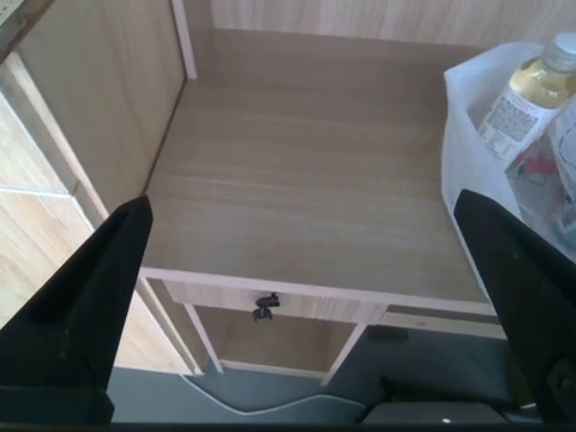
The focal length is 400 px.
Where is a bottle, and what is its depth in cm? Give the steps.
Location: (546, 82)
Opposite edges: (513, 76), (557, 113)
Size in the image = sqrt((557 - 513)^2 + (113 - 76)^2) = 57 px
Physical size: about 5.9 cm
Distance from the camera = focal length * physical size / size in the image = 400 * 5.9 / 57 = 41.4 cm
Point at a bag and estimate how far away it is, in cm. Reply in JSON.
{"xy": [527, 191], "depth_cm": 50.2}
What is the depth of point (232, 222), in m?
0.471
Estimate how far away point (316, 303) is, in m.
0.505
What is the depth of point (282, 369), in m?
0.959
